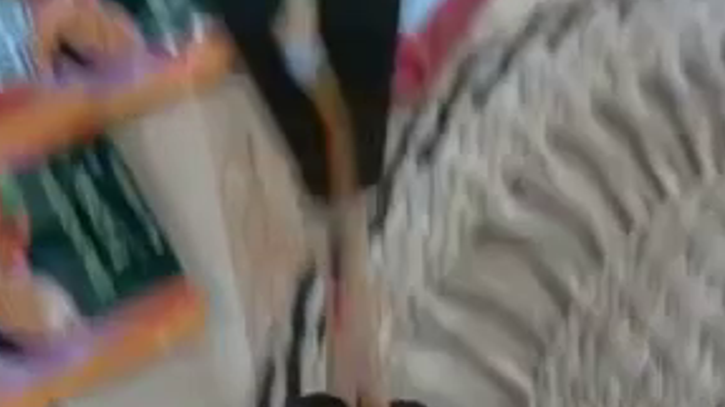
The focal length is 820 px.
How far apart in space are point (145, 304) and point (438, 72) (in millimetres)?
99

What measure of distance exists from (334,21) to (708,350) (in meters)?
0.157

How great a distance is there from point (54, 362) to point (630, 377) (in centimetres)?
13.6

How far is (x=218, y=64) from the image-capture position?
0.704 ft

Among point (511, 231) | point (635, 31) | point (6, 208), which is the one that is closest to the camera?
point (6, 208)

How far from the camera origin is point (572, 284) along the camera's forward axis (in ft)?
0.684

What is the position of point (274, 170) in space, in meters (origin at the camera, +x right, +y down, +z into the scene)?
(-0.023, -0.008, 0.207)

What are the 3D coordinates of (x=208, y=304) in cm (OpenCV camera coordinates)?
(-3.7, 2.4, 19.0)

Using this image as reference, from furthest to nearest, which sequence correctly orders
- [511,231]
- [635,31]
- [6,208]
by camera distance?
[635,31], [511,231], [6,208]

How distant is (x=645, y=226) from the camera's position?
0.721 ft

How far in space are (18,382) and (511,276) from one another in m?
0.119

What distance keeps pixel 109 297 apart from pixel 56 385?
0.023 metres

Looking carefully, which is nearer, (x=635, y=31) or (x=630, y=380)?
(x=630, y=380)

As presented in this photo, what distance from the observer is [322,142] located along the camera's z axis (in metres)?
0.098

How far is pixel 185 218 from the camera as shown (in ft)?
0.647

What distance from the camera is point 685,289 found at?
8.46 inches

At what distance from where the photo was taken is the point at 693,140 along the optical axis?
23.4cm

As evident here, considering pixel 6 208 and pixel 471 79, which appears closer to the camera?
pixel 6 208

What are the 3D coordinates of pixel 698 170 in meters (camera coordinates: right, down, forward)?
(0.089, -0.008, 0.231)

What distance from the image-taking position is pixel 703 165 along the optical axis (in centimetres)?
23.1

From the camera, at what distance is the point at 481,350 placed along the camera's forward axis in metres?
0.196

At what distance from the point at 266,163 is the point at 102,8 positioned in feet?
0.192
